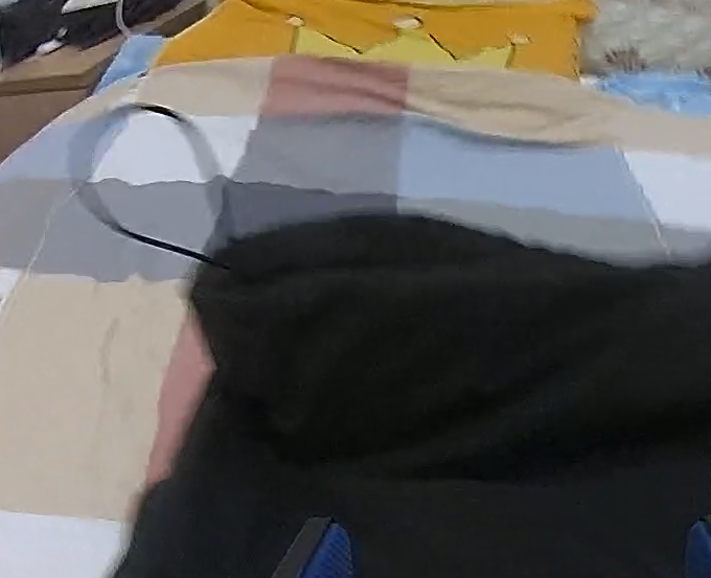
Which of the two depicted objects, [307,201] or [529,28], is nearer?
[307,201]

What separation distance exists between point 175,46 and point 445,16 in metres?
0.402

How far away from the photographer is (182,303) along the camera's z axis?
0.508 meters

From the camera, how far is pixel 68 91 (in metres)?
0.955

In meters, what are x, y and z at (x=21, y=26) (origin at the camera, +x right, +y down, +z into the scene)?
(-0.674, -0.505, 1.050)

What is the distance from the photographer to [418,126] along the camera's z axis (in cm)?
73.3

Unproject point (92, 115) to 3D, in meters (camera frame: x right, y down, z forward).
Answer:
(-0.370, -0.237, 0.810)

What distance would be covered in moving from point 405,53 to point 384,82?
0.227 ft

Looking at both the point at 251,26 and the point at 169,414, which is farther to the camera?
the point at 251,26

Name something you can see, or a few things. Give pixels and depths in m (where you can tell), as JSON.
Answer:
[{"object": "yellow pillow", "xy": [406, 26], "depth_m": 0.877}, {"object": "bedside box", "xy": [8, 99], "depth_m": 0.988}, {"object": "black cable", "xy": [166, 244]}, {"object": "checked bedspread", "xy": [8, 361], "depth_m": 0.461}, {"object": "large black garment", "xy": [615, 423]}]

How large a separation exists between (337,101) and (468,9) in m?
0.320

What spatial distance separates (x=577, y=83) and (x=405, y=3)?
33.6 centimetres

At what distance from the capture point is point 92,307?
1.666 ft

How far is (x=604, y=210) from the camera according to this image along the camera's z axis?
61.2cm

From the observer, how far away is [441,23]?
0.875 m

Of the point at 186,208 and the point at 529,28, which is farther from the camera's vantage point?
the point at 529,28

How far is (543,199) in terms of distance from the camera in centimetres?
62.8

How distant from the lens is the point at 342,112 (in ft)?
2.458
